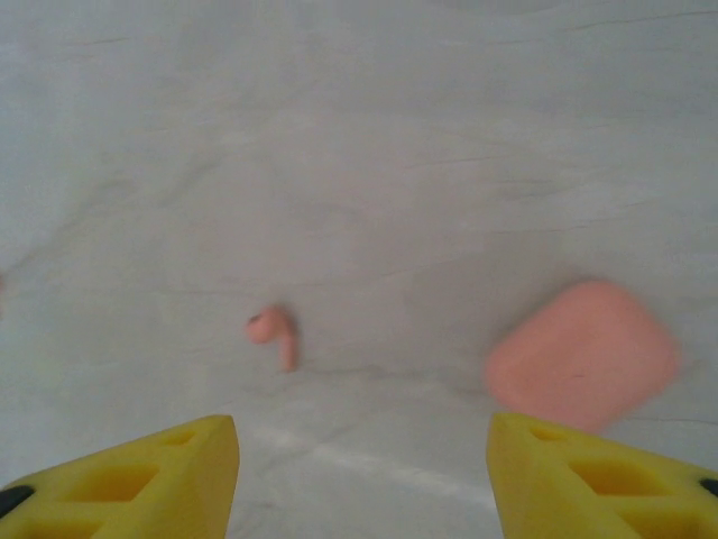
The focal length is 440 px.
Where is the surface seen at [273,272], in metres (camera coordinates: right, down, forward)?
(-0.038, 0.001, 0.207)

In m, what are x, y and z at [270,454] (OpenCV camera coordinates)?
(-0.042, 0.092, 0.222)

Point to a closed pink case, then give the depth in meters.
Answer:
(583,354), 0.149 meters

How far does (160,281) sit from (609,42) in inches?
8.74

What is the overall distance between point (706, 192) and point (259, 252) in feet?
0.57

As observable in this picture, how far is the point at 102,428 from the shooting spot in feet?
0.85

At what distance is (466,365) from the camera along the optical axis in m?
0.18

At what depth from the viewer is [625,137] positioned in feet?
0.50

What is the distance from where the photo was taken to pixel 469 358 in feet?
0.60

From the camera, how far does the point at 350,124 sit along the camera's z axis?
0.18m

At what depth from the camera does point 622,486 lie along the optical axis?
0.229ft

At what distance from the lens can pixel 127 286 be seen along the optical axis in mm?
239

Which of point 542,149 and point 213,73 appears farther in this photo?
point 213,73

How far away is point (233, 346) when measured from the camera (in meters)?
0.22

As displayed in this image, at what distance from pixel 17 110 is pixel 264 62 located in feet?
0.53

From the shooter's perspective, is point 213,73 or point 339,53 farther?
point 213,73

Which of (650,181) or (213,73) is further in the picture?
(213,73)

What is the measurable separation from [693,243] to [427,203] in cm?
9.3
